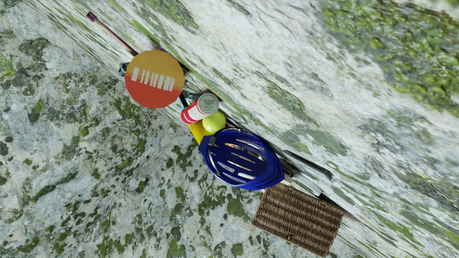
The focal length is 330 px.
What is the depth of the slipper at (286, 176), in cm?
104.4
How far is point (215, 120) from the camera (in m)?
0.88
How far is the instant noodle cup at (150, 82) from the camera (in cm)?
76.3
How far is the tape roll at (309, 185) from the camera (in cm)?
99.4
